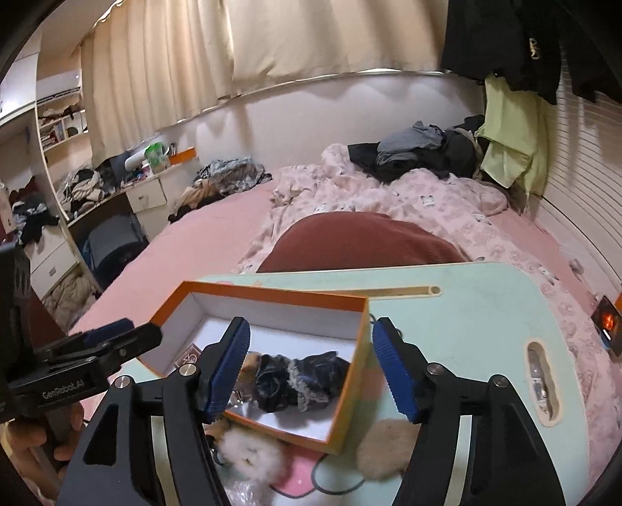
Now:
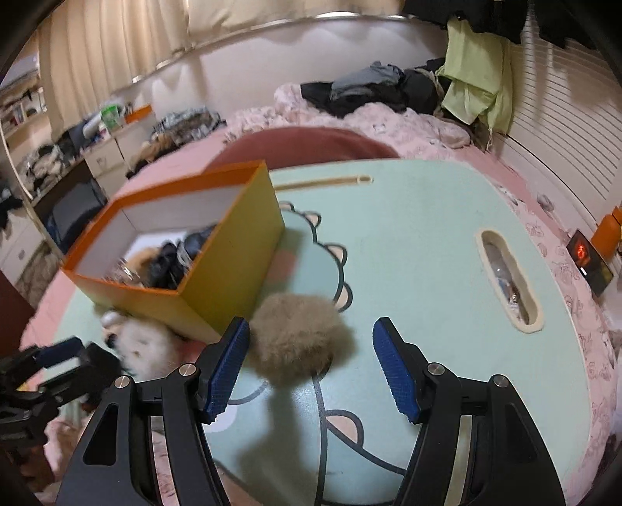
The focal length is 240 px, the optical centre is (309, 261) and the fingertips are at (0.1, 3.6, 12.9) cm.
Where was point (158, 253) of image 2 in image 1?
[258, 365]
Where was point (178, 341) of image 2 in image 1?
[283, 448]
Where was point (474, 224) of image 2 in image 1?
[523, 336]
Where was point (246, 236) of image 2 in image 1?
[358, 369]
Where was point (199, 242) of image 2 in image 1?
[318, 376]
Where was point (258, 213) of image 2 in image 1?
[363, 343]
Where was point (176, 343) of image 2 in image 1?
[283, 450]
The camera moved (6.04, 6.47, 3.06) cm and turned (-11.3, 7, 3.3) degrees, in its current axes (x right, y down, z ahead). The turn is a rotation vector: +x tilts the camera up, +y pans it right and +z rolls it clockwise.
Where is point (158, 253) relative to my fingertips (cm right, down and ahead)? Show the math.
Match in image 1: (258, 365)
Lens distortion: too large to triangulate
Estimated depth ≈ 16.7 cm
Right of the camera ≈ -12.2 cm
Down from the camera ≈ -0.7 cm
Offset = (right, down, depth) - fingertips = (-12.2, -0.7, 16.7) - (0.1, 3.6, 12.9) = (-12.3, -4.3, 3.8) cm
If I closed now, would that point be between the fingertips? no
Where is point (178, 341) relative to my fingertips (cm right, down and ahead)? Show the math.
Match in image 1: (283, 448)
Lens distortion: too large to triangulate
Estimated depth ≈ 14.8 cm
Right of the camera ≈ -9.5 cm
Down from the camera ≈ 5.8 cm
Offset = (right, down, depth) - fingertips = (-9.5, 5.8, 14.8) - (0.1, 3.6, 12.9) = (-9.6, 2.2, 1.9) cm
If I closed now, would that point be between the fingertips? no
